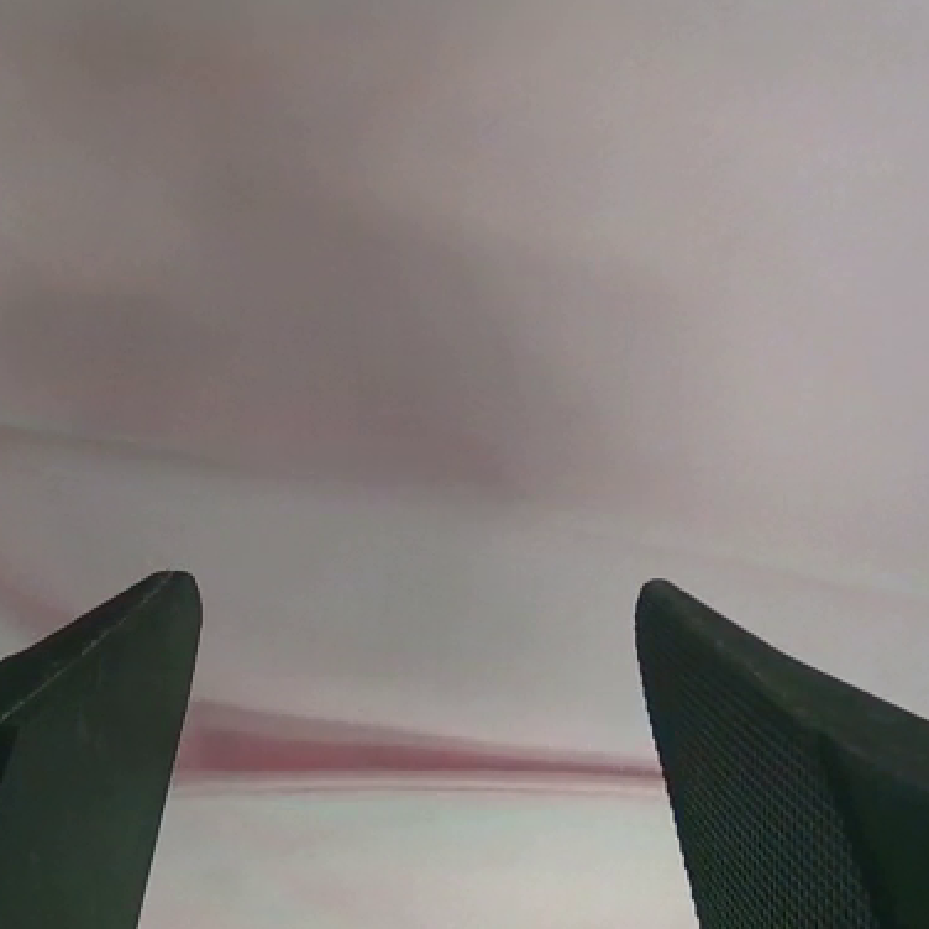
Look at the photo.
[request] how far r the fingers from the pink cloth at column 406, row 275
[reply] 6.5 centimeters
